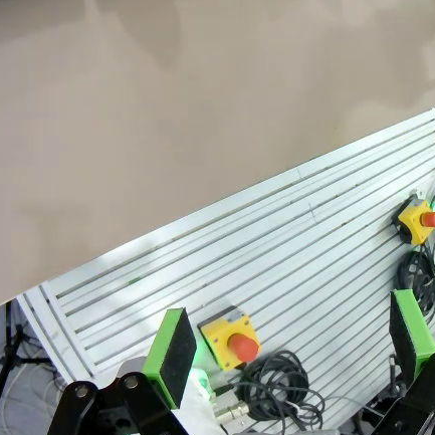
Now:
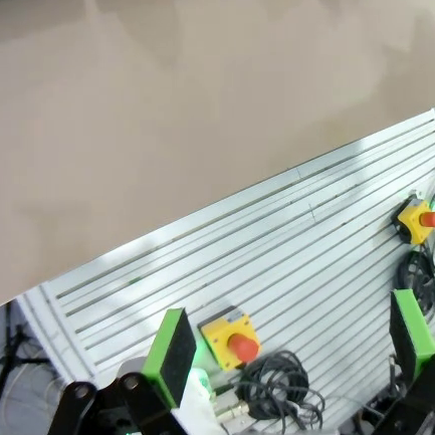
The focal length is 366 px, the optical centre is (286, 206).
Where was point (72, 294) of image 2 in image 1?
[72, 294]
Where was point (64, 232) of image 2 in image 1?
[64, 232]
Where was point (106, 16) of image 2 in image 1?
[106, 16]
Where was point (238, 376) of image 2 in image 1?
[238, 376]
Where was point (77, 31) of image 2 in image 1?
[77, 31]
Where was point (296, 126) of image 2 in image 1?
[297, 126]
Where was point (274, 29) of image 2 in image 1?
[274, 29]
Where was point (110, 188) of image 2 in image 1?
[109, 188]
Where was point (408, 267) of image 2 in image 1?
[408, 267]
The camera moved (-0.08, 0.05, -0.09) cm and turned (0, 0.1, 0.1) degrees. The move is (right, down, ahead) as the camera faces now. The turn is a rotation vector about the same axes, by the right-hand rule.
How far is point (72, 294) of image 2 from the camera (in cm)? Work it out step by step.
Same point in image 1: (72, 294)
Lens distortion: too large to triangulate
Estimated depth ≈ 47.2 cm
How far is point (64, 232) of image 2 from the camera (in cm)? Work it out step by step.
Same point in image 1: (64, 232)
Lens distortion: too large to triangulate
Estimated depth ≈ 35.1 cm
